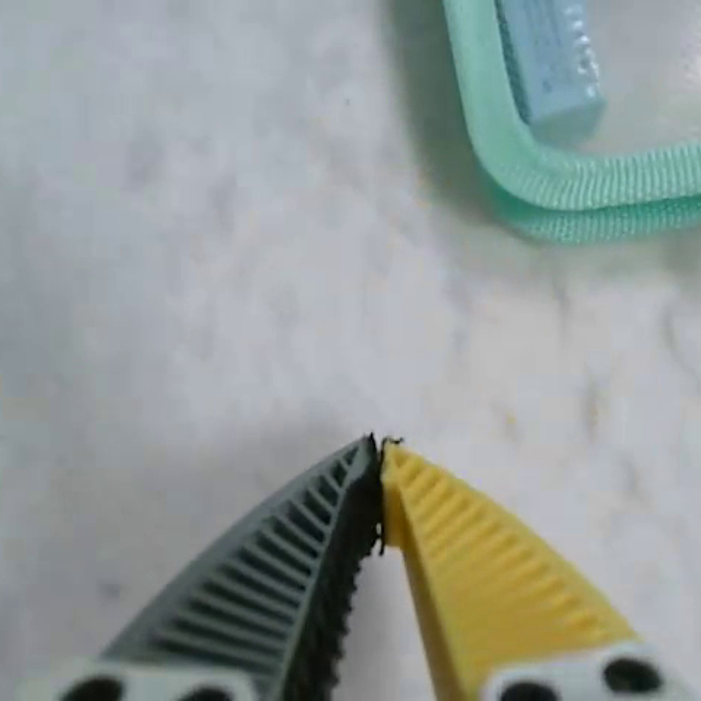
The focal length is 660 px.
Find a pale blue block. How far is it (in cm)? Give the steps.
Pixel: (548, 60)
Edge pixels: (510, 74), (595, 60)
Apparent size = sqrt((595 - 510)^2 + (74 - 60)^2) = 86 px
Real size ≈ 2.2 cm
Distance from the camera = focal length * real size / apparent size = 660 * 2.2 / 86 = 16.9 cm
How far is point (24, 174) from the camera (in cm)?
18.9
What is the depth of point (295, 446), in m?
0.17
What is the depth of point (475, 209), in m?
0.18
